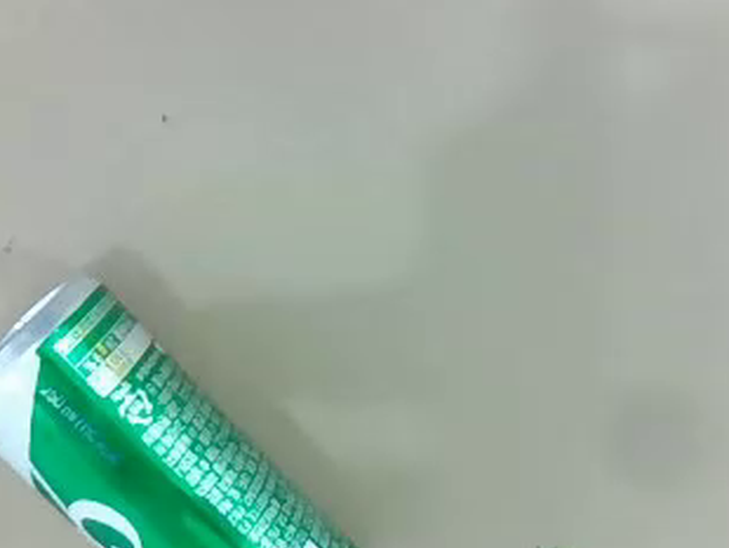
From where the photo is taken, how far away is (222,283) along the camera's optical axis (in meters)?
0.237

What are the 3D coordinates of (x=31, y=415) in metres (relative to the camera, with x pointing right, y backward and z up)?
(-0.081, -0.191, -0.034)

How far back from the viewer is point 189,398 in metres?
0.215

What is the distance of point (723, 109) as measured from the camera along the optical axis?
0.228m

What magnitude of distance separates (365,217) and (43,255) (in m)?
0.094

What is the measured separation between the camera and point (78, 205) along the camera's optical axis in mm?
230

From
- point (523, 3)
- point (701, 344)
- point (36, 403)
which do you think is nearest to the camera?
point (36, 403)

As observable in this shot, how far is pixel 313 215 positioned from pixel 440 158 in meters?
0.038

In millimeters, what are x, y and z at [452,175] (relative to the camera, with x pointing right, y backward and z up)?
(24, -231, 27)

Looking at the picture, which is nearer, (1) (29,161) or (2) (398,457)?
(1) (29,161)

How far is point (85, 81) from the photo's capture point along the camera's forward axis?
0.220m

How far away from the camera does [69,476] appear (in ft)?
0.641

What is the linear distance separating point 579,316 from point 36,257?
0.526ft

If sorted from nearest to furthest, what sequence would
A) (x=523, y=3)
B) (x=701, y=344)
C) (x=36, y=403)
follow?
(x=36, y=403) < (x=523, y=3) < (x=701, y=344)

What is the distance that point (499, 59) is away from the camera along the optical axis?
8.77 inches

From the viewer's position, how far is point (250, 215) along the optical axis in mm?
232

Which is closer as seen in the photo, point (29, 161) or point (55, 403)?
point (55, 403)

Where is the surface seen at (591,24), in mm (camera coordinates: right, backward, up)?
(63, -221, 69)

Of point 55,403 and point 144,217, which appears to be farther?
point 144,217

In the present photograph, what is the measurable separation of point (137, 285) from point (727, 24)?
0.187 m

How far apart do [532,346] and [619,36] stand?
3.67 inches

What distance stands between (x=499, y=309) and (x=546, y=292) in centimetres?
1.5

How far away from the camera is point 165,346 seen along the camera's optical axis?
0.242 m
